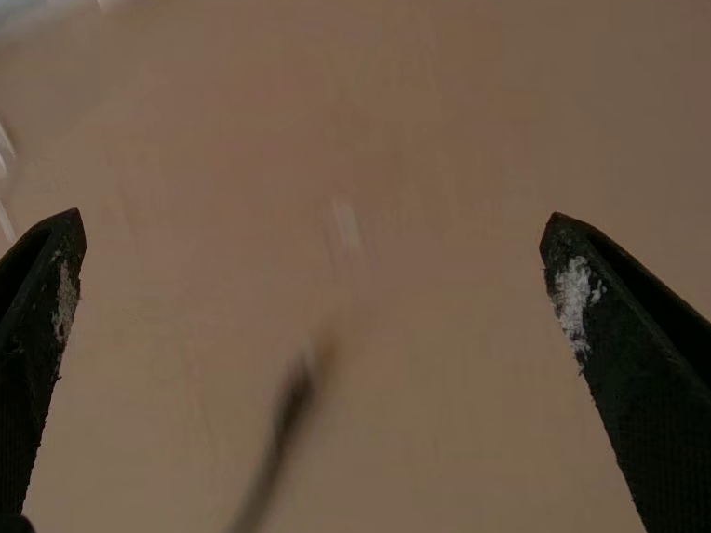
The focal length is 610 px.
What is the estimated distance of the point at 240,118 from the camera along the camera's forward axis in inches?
14.34

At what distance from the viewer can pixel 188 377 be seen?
324 millimetres

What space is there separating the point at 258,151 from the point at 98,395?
0.550 ft

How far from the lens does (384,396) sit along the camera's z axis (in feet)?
1.082

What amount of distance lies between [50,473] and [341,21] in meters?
0.317

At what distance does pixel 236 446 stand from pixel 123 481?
62mm

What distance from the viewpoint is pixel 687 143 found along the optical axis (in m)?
0.383

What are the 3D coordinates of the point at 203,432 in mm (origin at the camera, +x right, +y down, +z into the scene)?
(-81, 88, 317)

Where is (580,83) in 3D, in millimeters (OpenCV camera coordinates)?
(134, -111, 388)

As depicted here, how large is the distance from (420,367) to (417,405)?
0.020 meters

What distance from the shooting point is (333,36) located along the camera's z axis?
0.384 metres

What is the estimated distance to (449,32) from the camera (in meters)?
0.391

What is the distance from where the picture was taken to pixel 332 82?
376 mm

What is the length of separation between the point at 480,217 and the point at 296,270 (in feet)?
0.358

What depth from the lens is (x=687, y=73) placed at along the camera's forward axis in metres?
0.396

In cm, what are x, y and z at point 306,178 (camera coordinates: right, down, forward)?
(-2.9, -5.2, 35.8)

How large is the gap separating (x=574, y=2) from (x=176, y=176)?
0.272 metres

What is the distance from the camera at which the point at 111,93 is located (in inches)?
14.25
